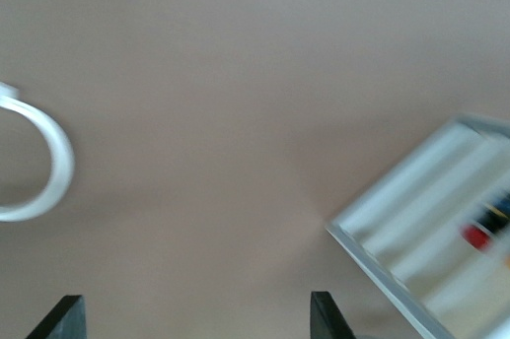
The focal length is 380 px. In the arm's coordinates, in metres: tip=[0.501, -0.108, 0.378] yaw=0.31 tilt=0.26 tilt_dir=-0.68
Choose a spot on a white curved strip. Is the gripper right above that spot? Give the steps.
White curved strip: at (2, 95)
Going straight down, the gripper lands at: (175, 121)
Gap right in the picture: about -0.212 m
Gap up in the picture: about 0.048 m
Picture right, in the arm's axes = (cos(yaw), sin(yaw)) = (cos(0.31), sin(0.31)) = (0.952, 0.305)
Picture up, in the arm's axes = (-sin(yaw), cos(yaw)) = (-0.305, 0.952)
Move = gap right * picture right + gap up * picture up = -0.212 * (0.952, 0.305) + 0.048 * (-0.305, 0.952) = (-0.216, -0.019) m
Goal = tip + move = (0.501, -0.108) + (-0.216, -0.019) = (0.285, -0.127) m
Length of the move = sqrt((-0.216)^2 + (-0.019)^2) = 0.217 m
Lined up (within 0.02 m)? 0.217 >= 0.02, so no
